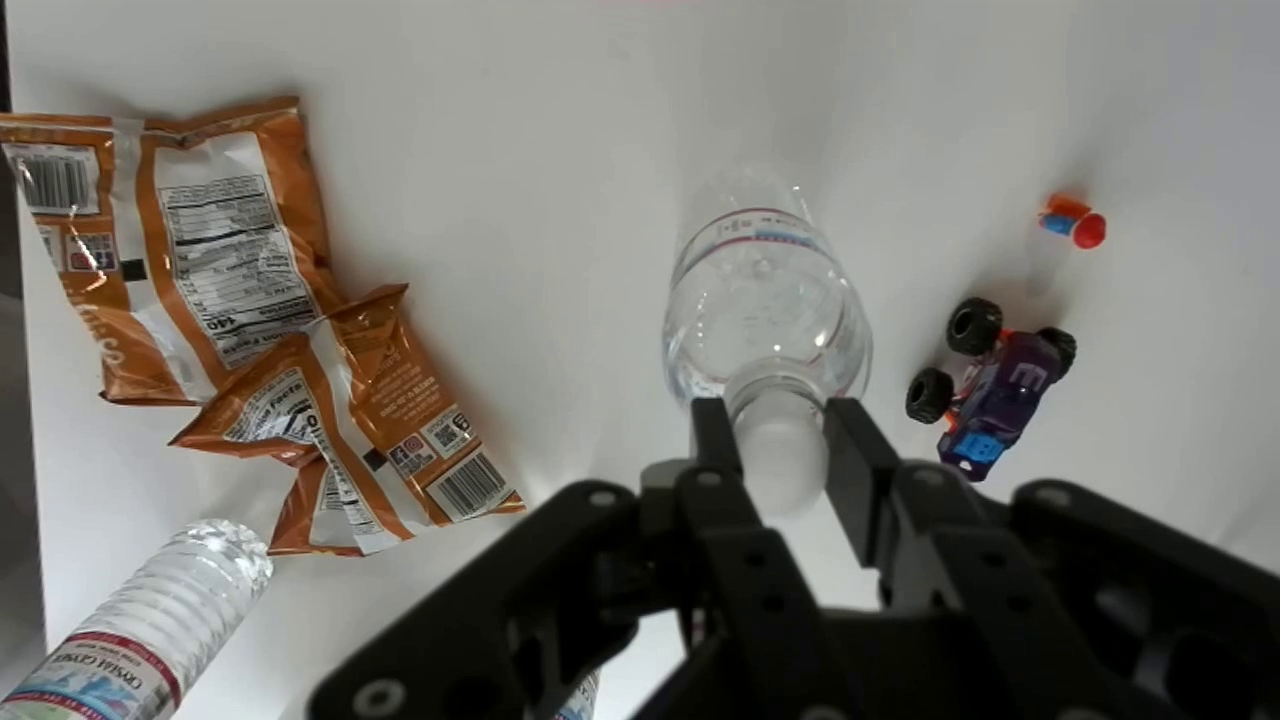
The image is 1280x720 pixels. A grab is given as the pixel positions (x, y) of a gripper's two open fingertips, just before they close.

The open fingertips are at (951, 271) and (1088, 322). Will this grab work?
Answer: No

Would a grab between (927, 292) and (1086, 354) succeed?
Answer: No

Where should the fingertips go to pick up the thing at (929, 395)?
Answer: [[916, 440], [1048, 314]]

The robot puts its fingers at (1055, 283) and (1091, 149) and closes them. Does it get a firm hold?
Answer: Yes

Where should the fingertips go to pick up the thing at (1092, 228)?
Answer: [[1033, 251], [1092, 179]]

